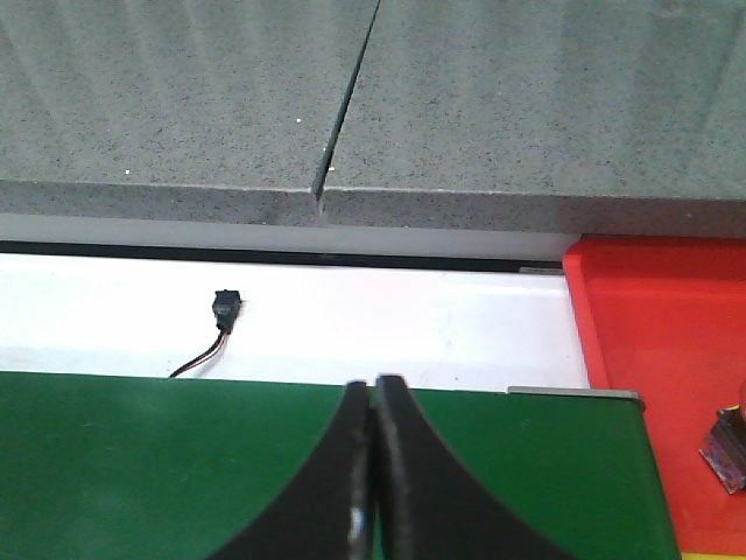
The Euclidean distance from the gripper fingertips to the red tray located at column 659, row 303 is 17 in.
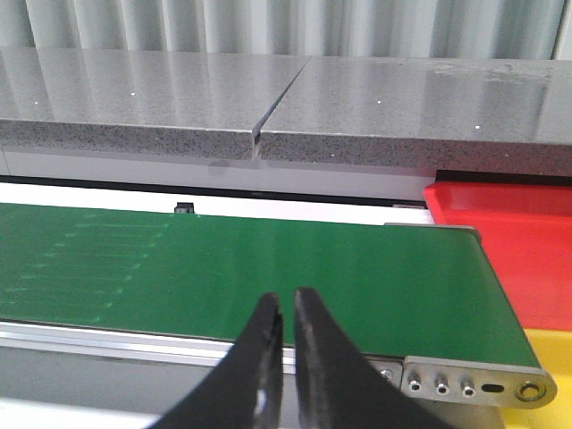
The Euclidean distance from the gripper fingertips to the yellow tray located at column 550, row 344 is 11 in.
